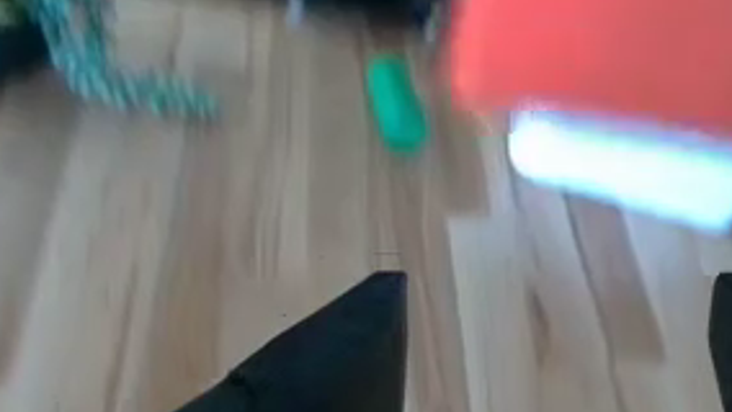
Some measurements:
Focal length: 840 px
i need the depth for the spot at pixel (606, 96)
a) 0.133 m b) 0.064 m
b
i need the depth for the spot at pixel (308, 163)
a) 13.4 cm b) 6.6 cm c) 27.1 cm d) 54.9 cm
d
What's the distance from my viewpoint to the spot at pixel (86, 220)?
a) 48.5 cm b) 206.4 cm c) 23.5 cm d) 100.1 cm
a
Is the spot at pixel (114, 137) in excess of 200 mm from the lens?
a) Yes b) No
a
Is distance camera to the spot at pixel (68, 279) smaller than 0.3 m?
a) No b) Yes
a
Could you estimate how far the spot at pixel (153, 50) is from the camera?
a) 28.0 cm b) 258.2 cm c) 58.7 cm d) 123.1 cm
c
